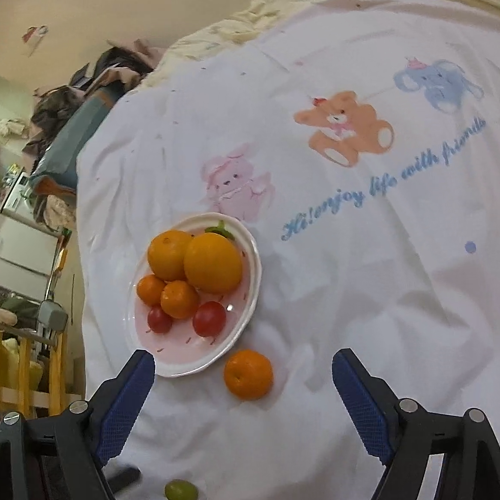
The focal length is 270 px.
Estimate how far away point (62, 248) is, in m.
2.17
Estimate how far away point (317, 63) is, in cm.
31.1
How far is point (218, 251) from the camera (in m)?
0.25
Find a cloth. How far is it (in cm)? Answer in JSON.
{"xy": [426, 238], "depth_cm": 17.9}
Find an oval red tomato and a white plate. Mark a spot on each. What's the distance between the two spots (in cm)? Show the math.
Oval red tomato: at (209, 317), depth ≈ 25.8 cm
White plate: at (181, 352), depth ≈ 28.2 cm
Offset across the image ≈ 5.6 cm
Depth offset = 28.2 − 25.8 = 2.4 cm
Distance = √(offset across the image² + depth offset²) = √(5.6² + 2.4²) = 6.1 cm
